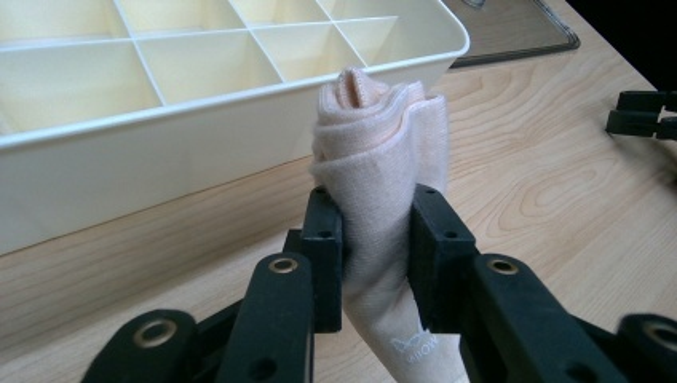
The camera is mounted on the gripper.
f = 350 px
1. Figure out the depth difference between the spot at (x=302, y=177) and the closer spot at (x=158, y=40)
My estimate is 50 millimeters.
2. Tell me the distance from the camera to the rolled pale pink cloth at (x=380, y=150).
Roughly 86 millimeters from the viewpoint.
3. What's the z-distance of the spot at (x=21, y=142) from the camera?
95 millimeters.
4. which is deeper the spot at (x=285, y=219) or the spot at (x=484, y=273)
Looks like the spot at (x=285, y=219).
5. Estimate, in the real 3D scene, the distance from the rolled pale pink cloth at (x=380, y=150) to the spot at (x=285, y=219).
Approximately 120 millimeters.
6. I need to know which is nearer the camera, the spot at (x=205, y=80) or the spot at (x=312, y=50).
Closer: the spot at (x=205, y=80)
